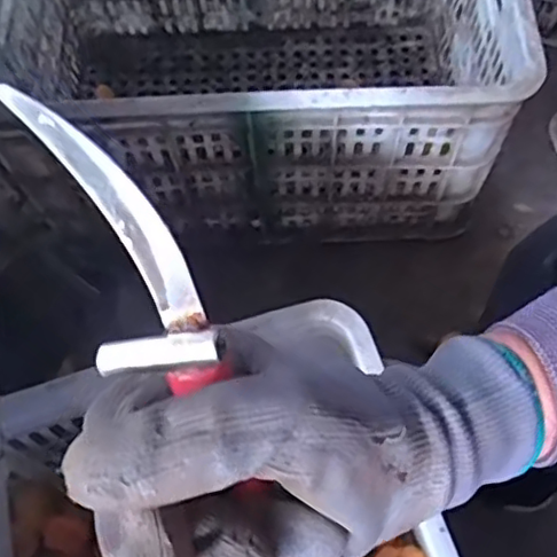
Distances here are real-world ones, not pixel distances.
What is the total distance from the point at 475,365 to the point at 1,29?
2.138 feet

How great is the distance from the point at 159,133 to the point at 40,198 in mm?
179

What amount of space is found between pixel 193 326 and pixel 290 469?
4.5 centimetres

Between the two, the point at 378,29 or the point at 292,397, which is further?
the point at 378,29

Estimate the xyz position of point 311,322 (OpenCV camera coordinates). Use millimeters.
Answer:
(25, 33, 513)

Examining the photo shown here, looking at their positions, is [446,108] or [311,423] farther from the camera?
[446,108]

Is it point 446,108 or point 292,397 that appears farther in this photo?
point 446,108

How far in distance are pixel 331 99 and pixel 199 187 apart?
0.208 m

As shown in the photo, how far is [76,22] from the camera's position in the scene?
37.05 inches

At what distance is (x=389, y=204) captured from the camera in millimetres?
794

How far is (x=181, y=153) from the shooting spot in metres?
0.692

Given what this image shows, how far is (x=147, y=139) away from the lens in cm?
66.7

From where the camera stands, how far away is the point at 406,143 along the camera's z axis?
0.683 m

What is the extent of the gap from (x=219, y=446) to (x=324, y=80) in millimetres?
839

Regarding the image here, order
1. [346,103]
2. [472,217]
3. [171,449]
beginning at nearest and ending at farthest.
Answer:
[171,449]
[346,103]
[472,217]

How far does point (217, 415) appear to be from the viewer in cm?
17.3

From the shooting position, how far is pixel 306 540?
0.648ft

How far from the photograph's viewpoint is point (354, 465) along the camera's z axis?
7.31 inches

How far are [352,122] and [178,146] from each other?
172mm

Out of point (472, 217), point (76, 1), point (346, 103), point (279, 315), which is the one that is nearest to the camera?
point (279, 315)

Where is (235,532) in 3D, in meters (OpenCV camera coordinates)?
(-0.012, 0.069, 0.189)

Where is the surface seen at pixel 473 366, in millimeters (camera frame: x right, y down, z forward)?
(65, 29, 226)

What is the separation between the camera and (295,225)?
81.9 centimetres
